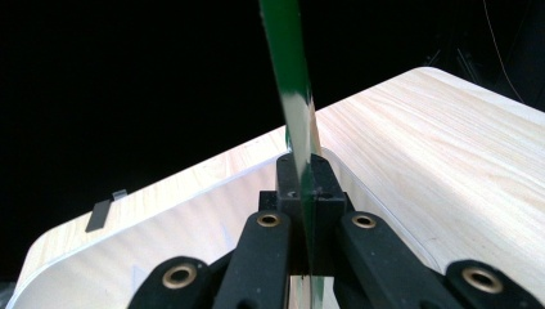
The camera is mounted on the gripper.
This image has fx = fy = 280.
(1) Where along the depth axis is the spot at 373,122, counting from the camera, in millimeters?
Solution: About 364 millimeters.
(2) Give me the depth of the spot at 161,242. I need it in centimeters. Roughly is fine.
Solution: About 22 centimeters.
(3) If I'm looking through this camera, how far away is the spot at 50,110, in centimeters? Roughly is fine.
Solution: About 71 centimeters.
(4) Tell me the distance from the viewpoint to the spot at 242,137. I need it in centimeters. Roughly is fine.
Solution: About 98 centimeters.
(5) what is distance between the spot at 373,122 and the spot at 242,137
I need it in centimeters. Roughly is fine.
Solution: About 66 centimeters.
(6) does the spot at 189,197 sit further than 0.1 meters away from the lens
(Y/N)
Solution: Y.
